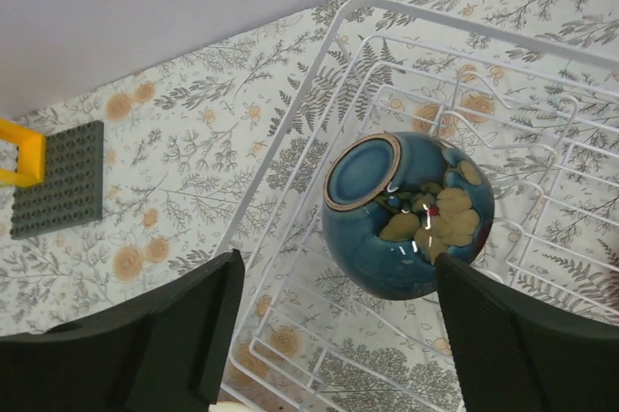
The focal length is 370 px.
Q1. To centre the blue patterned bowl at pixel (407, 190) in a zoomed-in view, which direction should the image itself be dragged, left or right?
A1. Left

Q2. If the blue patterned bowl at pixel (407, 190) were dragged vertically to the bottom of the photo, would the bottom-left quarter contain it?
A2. No

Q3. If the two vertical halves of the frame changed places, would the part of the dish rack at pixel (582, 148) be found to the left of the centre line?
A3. Yes

